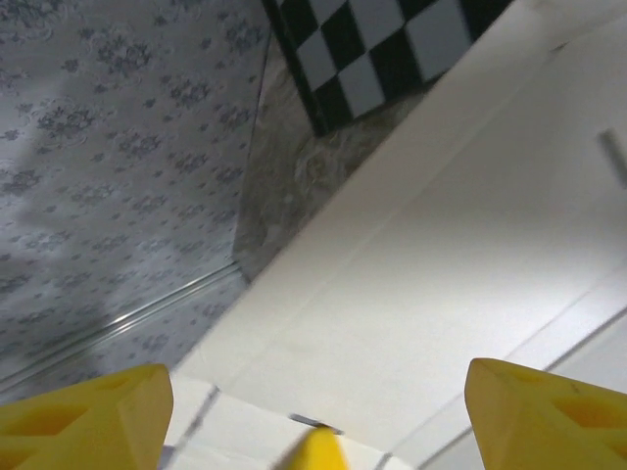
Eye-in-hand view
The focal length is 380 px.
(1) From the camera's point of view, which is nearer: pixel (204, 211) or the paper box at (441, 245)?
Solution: paper box at (441, 245)
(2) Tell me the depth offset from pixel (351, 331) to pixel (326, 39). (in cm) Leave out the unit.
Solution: 13.8
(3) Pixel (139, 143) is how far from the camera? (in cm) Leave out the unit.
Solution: 44.6
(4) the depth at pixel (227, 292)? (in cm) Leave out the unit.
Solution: 85.6
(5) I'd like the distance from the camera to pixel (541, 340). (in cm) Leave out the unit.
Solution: 20.1
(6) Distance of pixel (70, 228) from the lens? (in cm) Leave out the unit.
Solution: 48.4
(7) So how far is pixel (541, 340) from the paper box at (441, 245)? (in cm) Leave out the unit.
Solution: 9.3
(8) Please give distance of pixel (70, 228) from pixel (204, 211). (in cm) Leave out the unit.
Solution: 20.9
